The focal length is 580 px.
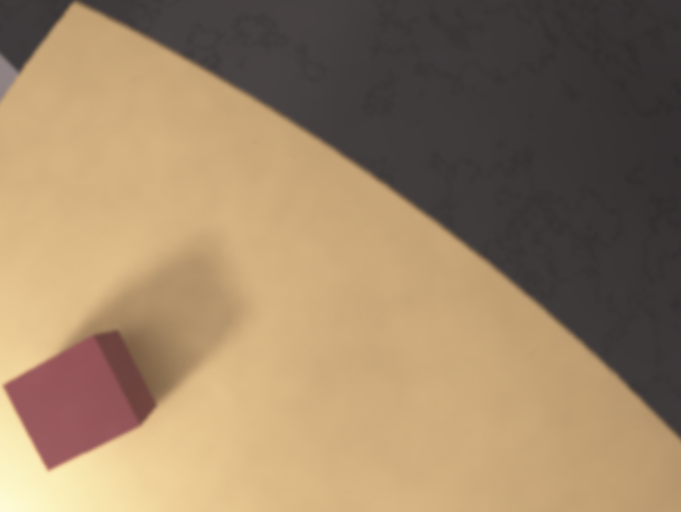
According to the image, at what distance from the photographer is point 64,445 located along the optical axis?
0.574 ft

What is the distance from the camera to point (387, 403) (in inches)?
9.32

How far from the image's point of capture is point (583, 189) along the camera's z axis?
3.101 ft

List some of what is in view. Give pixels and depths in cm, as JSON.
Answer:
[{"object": "block", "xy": [82, 398], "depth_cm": 17.8}]

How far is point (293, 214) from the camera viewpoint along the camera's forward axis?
0.237m

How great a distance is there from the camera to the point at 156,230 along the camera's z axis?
0.227 m

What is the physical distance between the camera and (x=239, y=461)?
224 mm

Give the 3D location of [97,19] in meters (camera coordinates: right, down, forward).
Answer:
(-0.102, -0.111, 0.231)

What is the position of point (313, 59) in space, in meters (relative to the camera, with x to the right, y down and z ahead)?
(-0.033, -0.312, 0.883)

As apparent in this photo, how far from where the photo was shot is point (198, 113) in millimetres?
234

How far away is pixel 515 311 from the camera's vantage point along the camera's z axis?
0.821 ft
